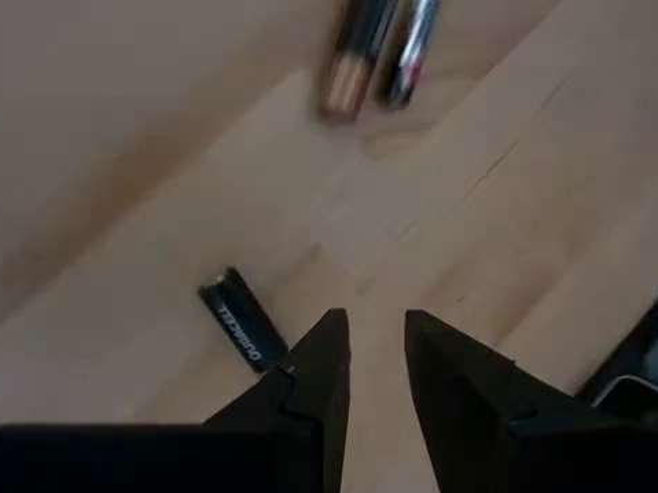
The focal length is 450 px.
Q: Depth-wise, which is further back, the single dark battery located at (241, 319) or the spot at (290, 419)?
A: The single dark battery located at (241, 319) sits farther back.
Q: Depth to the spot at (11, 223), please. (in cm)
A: Somewhere near 12.2 cm.
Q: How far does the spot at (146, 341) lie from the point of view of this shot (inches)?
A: Roughly 5.5 in.
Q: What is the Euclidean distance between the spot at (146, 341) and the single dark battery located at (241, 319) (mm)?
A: roughly 31 mm
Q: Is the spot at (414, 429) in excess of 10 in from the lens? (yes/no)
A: no
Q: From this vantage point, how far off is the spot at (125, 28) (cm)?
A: The depth is 12.5 cm.
